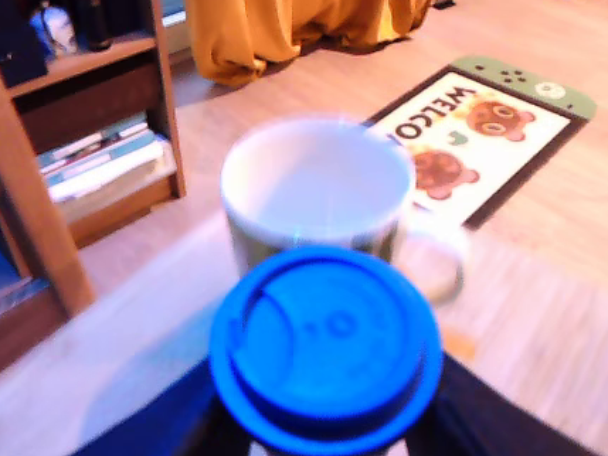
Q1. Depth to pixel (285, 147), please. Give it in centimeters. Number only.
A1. 30.3

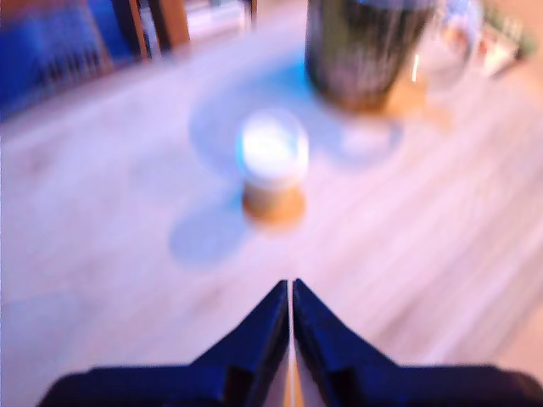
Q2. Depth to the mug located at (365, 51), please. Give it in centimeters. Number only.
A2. 22.4

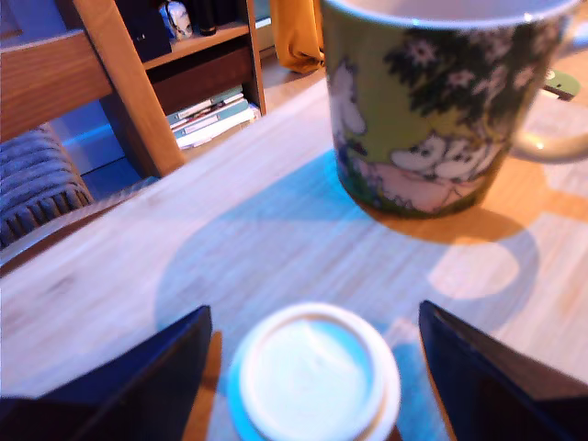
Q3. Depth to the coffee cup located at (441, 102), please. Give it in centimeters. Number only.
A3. 12.7

